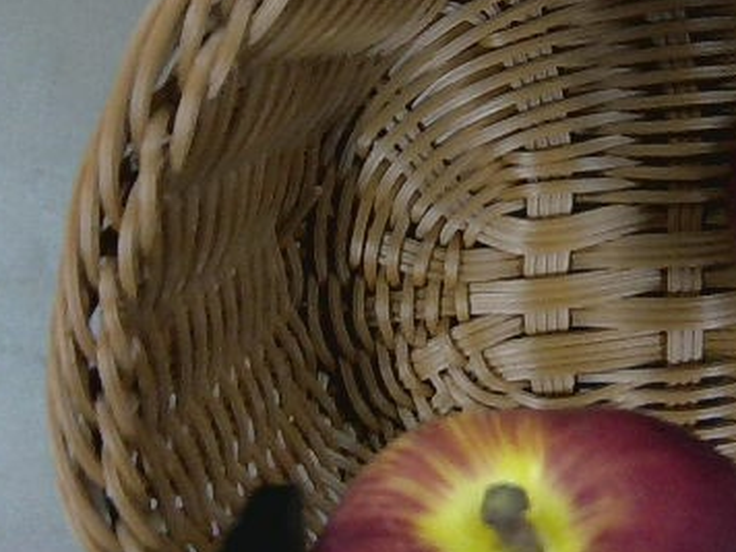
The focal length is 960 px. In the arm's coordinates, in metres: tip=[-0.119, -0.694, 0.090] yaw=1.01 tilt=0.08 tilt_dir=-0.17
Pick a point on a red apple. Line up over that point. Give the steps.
Red apple: pixel (540, 536)
Going straight down, the gripper lands at: (513, 347)
Error right in the picture ≈ -0.003 m
Error up in the picture ≈ 0.012 m, after correcting for the viewing angle (in raw pixels, the point is below the landing spot)
Picture right, in the arm's axes = (cos(yaw), sin(yaw)) = (cos(1.01), sin(1.01)) = (0.532, 0.847)
Picture up, in the arm's axes = (-sin(yaw), cos(yaw)) = (-0.847, 0.532)
Move = error right × picture right + error up × picture up = -0.003 × (0.532, 0.847) + 0.012 × (-0.847, 0.532) = (-0.012, 0.004) m
New position = tip + move = (-0.119, -0.694) + (-0.012, 0.004) = (-0.131, -0.690) m
Length of the move = √((-0.012)² + 0.004²) = 0.013 m
Already lined up (within 0.02 m)? 0.013 < 0.02, so yes
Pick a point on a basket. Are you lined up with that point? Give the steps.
Basket: pixel (402, 174)
Going straight down, the gripper lands at: (513, 347)
Error right in the picture ≈ -0.025 m
Error up in the picture ≈ 0.043 m
Picture right, in the arm's axes = (cos(yaw), sin(yaw)) = (cos(1.01), sin(1.01)) = (0.532, 0.847)
Picture up, in the arm's axes = (-sin(yaw), cos(yaw)) = (-0.847, 0.532)
Move = error right × picture right + error up × picture up = -0.025 × (0.532, 0.847) + 0.043 × (-0.847, 0.532) = (-0.050, 0.002) m
New position = tip + move = (-0.119, -0.694) + (-0.050, 0.002) = (-0.169, -0.692) m
Length of the move = √((-0.050)² + 0.002²) = 0.050 m
Lined up (within 0.02 m)? 0.050 ≥ 0.02, so no
